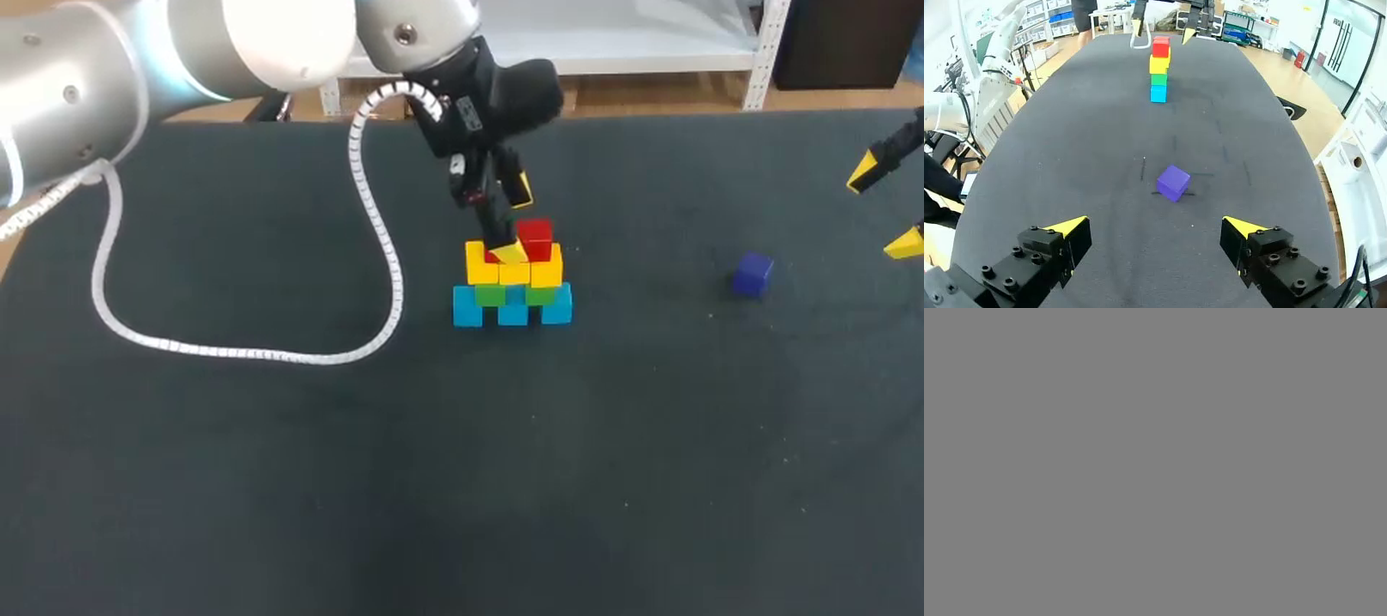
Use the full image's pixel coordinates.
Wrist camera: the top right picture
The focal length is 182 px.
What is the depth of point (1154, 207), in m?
0.22
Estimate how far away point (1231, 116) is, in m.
0.34
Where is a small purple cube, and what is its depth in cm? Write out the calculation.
Location: (1172, 183)
Endpoints: (1163, 195), (1182, 170)
Size in the image = √((1182 − 1163)² + (195 − 170)²) = 31 px
Real size ≈ 3.9 cm
Depth = focal length × real size / size in the image = 182 × 3.9 / 31 = 22.9 cm
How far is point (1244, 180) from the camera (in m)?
0.25
